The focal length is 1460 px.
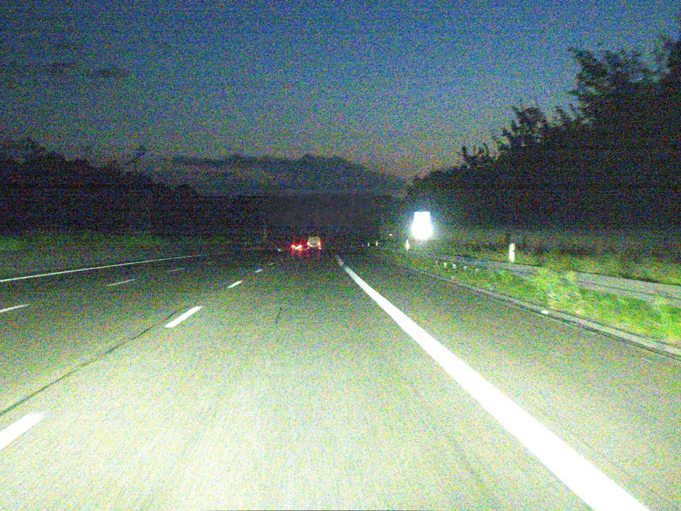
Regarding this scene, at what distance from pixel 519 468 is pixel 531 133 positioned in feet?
162

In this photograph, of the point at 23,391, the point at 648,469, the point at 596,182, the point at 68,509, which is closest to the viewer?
the point at 68,509

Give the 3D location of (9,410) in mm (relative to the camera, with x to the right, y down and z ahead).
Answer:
(-2754, 1281, 12075)

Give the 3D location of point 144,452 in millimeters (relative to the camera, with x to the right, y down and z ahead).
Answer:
(-1345, 1341, 10002)

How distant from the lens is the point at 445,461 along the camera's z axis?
9.84 metres

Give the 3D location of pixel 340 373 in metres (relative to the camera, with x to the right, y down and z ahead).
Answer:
(0.00, 1.26, 15.70)

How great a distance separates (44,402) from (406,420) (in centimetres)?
322

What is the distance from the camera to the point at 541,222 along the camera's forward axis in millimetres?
53030

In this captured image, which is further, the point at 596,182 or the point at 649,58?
the point at 596,182

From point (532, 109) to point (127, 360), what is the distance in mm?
45458

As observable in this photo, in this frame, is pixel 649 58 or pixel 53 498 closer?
pixel 53 498

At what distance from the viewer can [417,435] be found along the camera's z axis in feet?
36.5

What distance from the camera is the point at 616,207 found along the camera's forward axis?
39.4 meters

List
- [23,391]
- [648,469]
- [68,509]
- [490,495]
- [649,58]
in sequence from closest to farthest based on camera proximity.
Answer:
[68,509], [490,495], [648,469], [23,391], [649,58]

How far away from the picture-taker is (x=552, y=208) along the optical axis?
50593mm

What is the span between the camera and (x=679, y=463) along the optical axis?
9.88 metres

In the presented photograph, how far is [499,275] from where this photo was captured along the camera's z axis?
4198 cm

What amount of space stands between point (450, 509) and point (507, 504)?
375 mm

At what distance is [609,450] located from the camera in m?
10.5

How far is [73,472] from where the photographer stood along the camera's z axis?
9.05 m

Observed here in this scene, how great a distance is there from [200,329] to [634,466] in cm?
1324

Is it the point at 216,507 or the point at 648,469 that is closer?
the point at 216,507

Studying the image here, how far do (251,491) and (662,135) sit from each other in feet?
88.5
